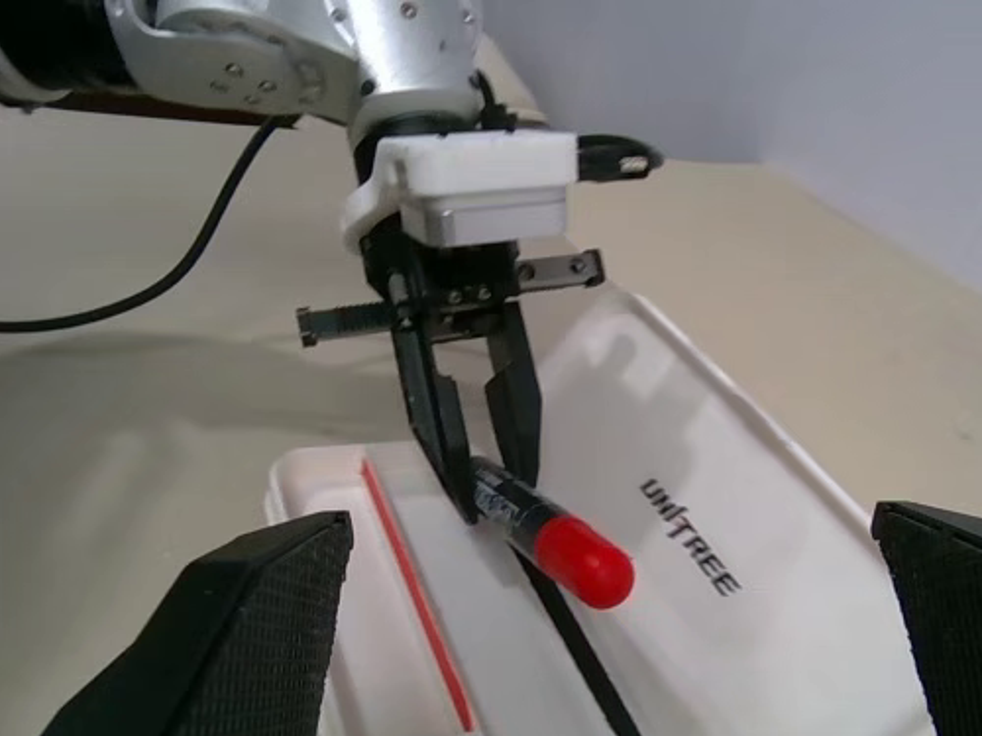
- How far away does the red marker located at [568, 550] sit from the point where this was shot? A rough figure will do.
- 22 centimeters
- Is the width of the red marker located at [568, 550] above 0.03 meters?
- nope
